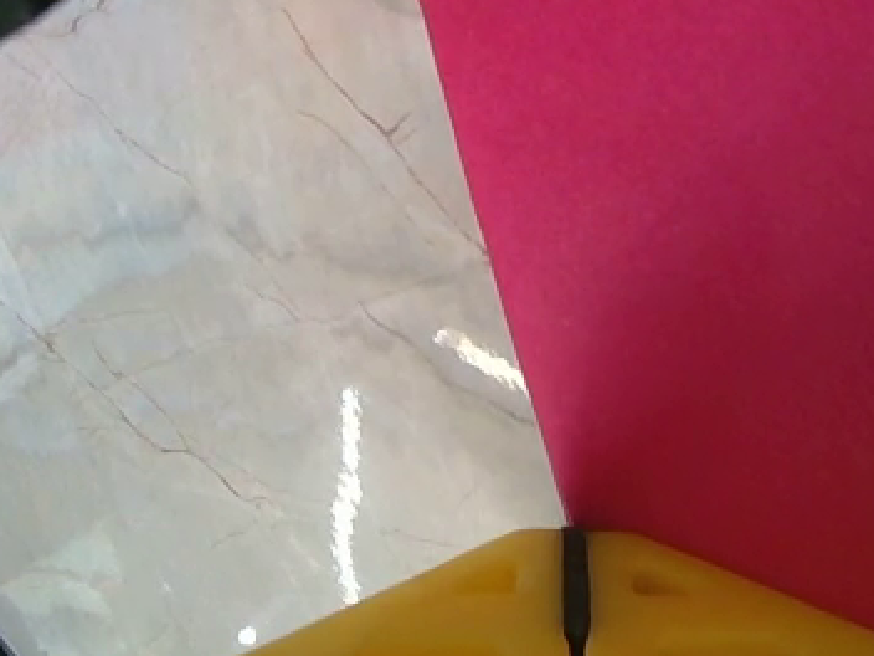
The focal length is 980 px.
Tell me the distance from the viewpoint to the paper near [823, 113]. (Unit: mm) 63 mm
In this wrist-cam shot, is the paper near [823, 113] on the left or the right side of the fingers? Right
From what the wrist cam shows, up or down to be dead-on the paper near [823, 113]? Up
